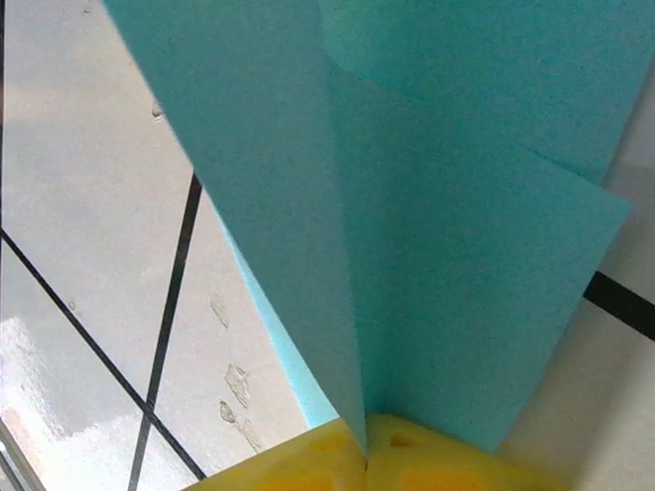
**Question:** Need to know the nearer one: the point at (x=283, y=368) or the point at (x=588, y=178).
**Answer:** The point at (x=588, y=178) is in front.

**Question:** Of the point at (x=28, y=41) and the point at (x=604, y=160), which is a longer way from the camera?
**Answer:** That would be the point at (x=28, y=41).

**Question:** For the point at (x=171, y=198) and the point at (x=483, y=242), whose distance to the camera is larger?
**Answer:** the point at (x=171, y=198)

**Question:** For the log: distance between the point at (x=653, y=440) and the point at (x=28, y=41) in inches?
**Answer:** I get 6.9 inches.

